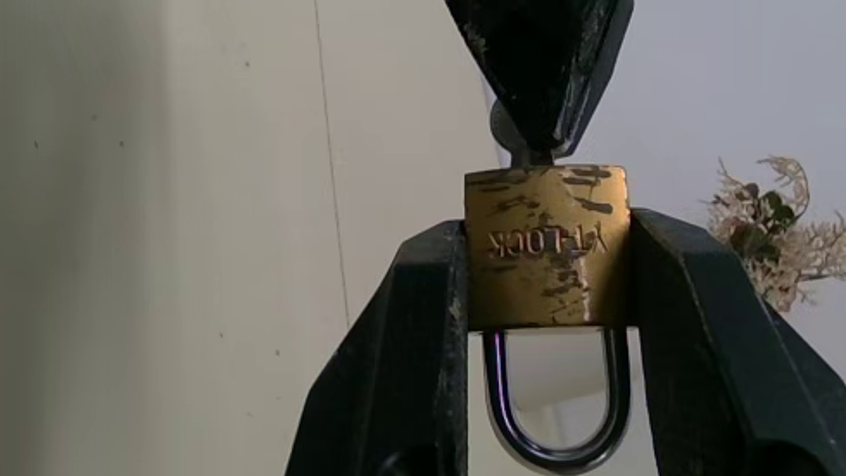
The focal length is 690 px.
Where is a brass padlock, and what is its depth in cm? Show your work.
Position in the image: (548, 228)
Edge pixels: (546, 166), (550, 326)
Size in the image = √((550 − 546)² + (326 − 166)²) = 160 px
Actual size ≈ 2.3 cm
Distance = focal length × actual size / size in the image = 690 × 2.3 / 160 = 9.9 cm
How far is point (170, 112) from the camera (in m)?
0.27
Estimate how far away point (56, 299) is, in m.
0.20
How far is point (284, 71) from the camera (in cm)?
35.9
